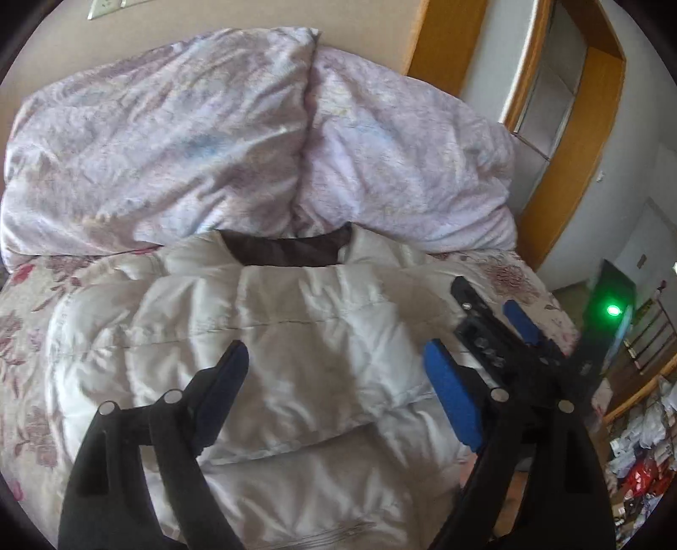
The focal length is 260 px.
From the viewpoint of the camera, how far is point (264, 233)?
1.145 ft

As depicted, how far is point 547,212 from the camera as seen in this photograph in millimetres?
1170

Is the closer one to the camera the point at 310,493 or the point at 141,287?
the point at 310,493

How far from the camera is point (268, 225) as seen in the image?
35.3 cm

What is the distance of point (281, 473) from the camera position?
137mm

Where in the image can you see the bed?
(25, 305)

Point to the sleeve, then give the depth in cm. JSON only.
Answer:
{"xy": [295, 360], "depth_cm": 18.9}

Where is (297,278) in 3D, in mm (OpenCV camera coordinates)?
(-36, 2, 238)

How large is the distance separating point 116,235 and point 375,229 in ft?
1.36

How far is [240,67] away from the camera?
263 millimetres

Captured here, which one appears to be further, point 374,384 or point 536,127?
point 536,127

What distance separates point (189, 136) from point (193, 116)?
0.101ft

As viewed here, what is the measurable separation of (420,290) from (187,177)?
13.05 inches

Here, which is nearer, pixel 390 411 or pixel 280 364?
pixel 280 364

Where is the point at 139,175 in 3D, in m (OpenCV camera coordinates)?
(-0.277, -0.141, 0.264)

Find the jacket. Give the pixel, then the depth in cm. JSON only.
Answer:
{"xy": [140, 338], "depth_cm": 15.4}

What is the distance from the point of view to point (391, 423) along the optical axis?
19.8 centimetres

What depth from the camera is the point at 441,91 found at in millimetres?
394

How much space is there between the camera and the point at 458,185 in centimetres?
42.4

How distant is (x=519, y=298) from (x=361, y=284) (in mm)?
411
